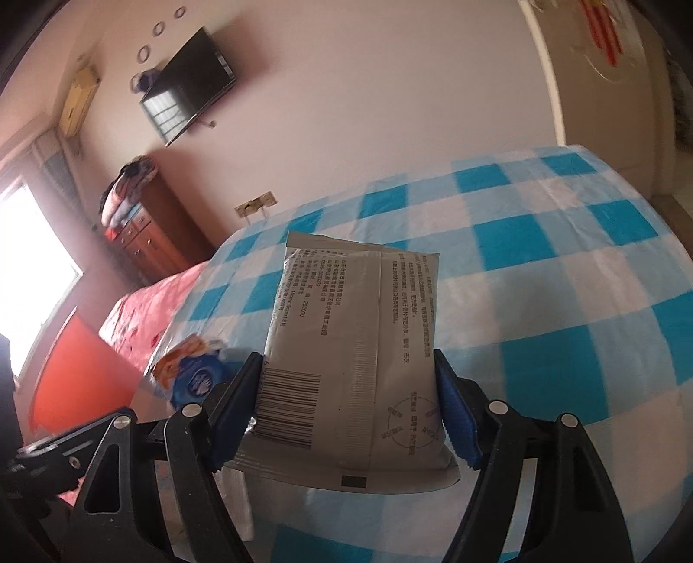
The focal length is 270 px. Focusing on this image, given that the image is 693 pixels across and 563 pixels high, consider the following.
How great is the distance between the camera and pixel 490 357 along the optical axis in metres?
0.125

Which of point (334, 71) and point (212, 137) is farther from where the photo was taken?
point (212, 137)

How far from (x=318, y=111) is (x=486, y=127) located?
809mm

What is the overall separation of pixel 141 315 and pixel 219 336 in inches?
31.12

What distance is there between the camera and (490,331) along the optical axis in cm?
13.5

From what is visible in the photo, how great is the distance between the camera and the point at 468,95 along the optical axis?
87.3 centimetres

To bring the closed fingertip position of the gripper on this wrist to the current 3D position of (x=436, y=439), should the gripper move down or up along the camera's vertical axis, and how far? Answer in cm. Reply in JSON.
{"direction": "down", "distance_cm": 2.2}

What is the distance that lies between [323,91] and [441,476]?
137.3 centimetres

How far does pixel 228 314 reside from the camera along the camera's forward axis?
27.0cm

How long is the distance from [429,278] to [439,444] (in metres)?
0.081

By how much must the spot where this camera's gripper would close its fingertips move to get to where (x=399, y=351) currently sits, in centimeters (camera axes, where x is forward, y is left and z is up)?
(-2.3, -1.9, 1.0)

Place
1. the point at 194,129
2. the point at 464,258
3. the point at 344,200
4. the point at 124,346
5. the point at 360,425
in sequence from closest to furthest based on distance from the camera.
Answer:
the point at 360,425
the point at 464,258
the point at 344,200
the point at 124,346
the point at 194,129

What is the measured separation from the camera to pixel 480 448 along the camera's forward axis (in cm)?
6.0

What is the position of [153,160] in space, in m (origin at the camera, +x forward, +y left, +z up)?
(1.445, 1.480, 0.952)

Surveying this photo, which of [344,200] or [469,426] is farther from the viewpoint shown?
[344,200]

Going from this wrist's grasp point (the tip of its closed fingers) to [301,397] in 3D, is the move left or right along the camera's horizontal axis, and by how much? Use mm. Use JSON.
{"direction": "left", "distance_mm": 20}

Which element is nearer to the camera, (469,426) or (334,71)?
(469,426)

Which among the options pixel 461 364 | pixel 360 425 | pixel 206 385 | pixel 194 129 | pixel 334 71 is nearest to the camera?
pixel 360 425

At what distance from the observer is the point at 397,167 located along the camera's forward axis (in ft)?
4.087

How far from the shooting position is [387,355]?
10.5cm

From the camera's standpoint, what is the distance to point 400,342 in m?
0.109

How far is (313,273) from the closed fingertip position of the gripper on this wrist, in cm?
4.8

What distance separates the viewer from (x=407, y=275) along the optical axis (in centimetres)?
13.4

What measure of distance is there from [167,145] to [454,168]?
1.830 meters

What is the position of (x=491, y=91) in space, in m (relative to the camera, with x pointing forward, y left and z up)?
(0.817, -0.630, 0.867)

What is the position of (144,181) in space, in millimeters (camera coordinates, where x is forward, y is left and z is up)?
(1375, 1461, 753)

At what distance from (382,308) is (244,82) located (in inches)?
59.02
